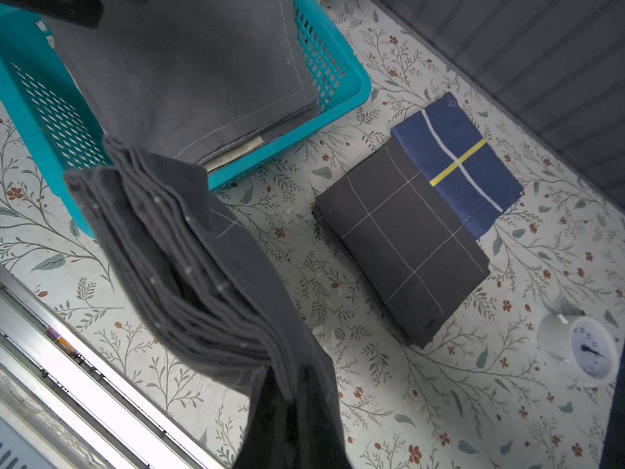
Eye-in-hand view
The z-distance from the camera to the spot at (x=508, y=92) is 54.8 cm.
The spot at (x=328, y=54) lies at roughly 34.8 cm from the camera.
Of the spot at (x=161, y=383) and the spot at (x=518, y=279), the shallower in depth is the spot at (x=161, y=383).
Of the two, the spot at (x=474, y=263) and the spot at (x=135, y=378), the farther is the spot at (x=474, y=263).
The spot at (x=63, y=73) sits 29.2 cm from the camera.
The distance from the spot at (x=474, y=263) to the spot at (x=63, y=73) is 58.9 cm.
